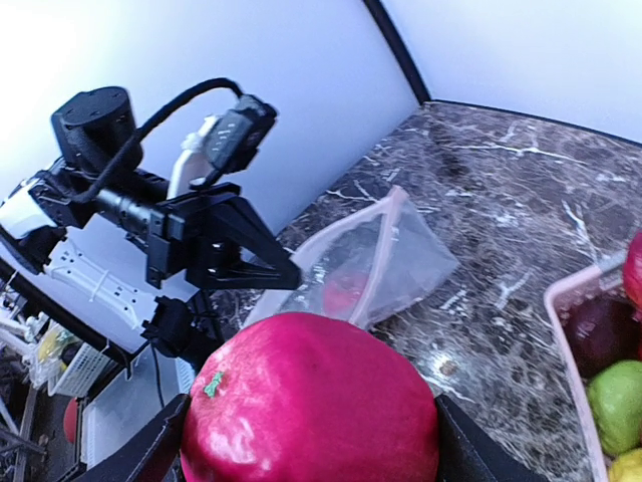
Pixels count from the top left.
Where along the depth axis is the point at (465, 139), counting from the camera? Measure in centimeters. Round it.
Close to 60 cm.
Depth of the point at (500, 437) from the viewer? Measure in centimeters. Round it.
Close to 27 cm.
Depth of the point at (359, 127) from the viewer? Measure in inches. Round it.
The depth is 31 in.
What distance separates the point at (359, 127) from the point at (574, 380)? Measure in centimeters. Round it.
The distance is about 70 cm.
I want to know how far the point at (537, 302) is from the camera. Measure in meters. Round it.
Roughly 0.34 m from the viewpoint.
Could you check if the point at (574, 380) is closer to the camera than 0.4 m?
Yes
